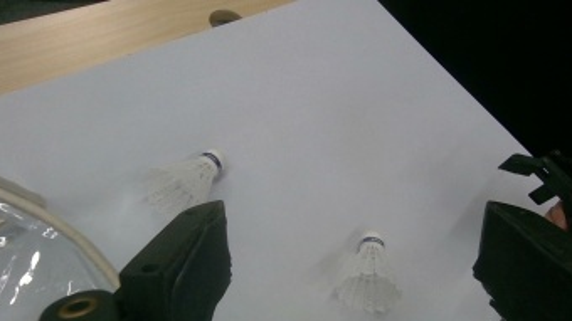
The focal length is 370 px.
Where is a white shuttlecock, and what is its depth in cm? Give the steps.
Location: (367, 289)
Opposite edges: (362, 309), (384, 245)
Apparent size = √((384 - 362)² + (309 - 245)²) = 68 px
Physical size ≈ 6.8 cm
Distance = focal length × physical size / apparent size = 370 × 6.8 / 68 = 37.0 cm
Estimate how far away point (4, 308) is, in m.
0.28
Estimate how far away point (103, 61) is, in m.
0.41
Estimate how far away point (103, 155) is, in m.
0.35
